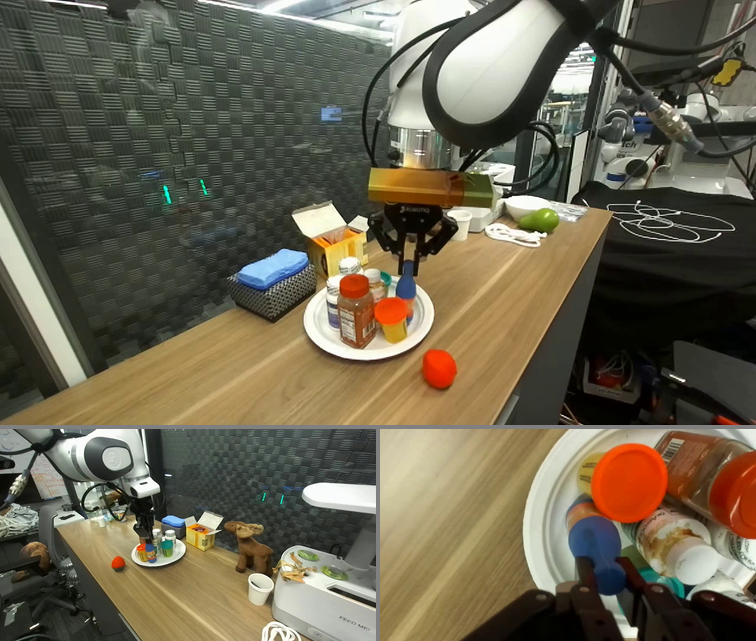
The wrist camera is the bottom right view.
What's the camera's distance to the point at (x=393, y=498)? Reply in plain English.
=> Relative to the camera, the point at (x=393, y=498) sits at a depth of 23.5 cm.
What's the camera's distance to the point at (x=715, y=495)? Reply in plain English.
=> Relative to the camera, the point at (x=715, y=495) sits at a depth of 16.2 cm.
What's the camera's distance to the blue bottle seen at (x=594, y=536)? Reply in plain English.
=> Relative to the camera, the blue bottle seen at (x=594, y=536) sits at a depth of 17.9 cm.
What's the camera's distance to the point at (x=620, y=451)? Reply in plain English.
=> Relative to the camera, the point at (x=620, y=451) sits at a depth of 17.7 cm.
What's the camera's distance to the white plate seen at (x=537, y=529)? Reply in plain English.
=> Relative to the camera, the white plate seen at (x=537, y=529) sits at a depth of 24.1 cm.
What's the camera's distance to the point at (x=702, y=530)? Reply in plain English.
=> Relative to the camera, the point at (x=702, y=530) sits at a depth of 20.2 cm.
